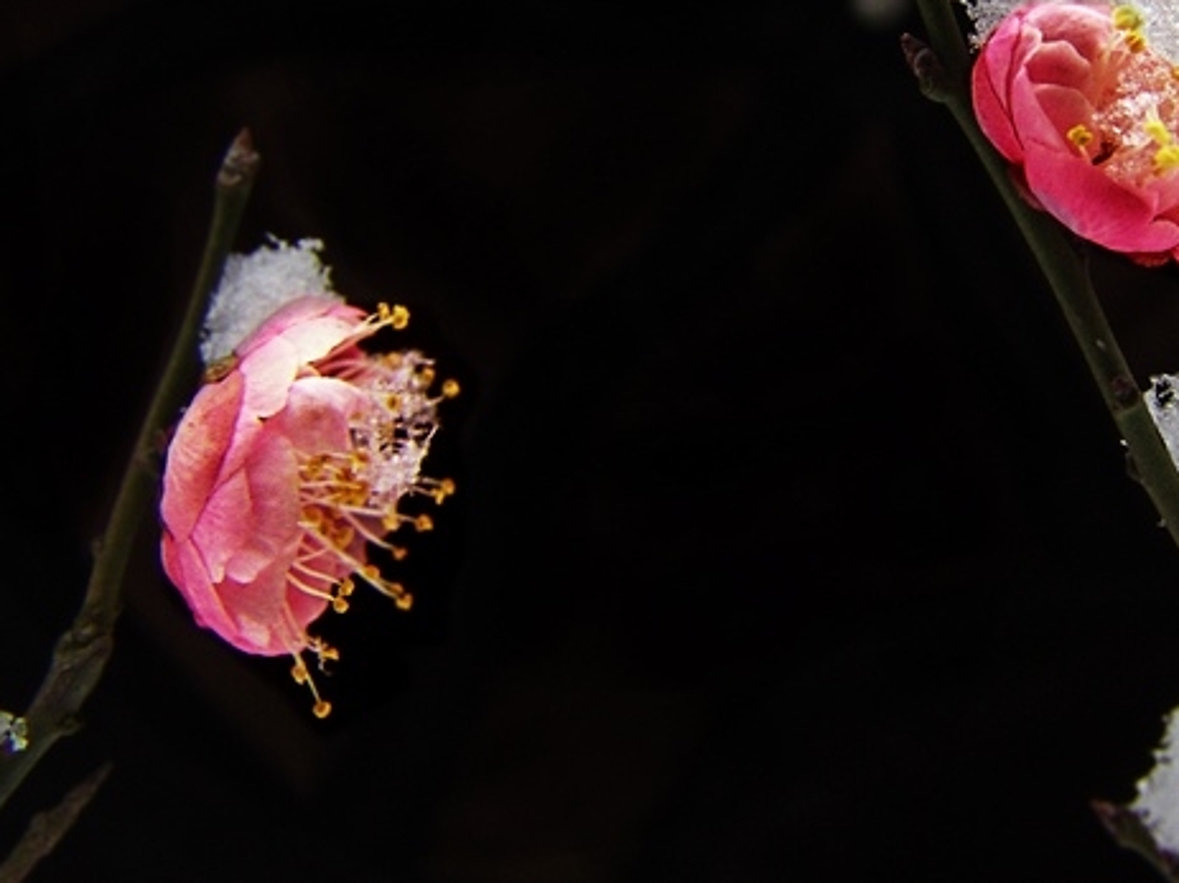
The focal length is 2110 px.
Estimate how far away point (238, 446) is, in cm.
13.7
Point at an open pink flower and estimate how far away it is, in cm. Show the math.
Location: (296, 479)
Edge pixels: (230, 642), (362, 311)
Apparent size = √((362 - 230)² + (642 - 311)²) = 356 px
True size ≈ 2.4 cm
Distance = focal length × true size / apparent size = 2110 × 2.4 / 356 = 14.2 cm
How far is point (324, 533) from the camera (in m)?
0.149
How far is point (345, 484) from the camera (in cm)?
14.6
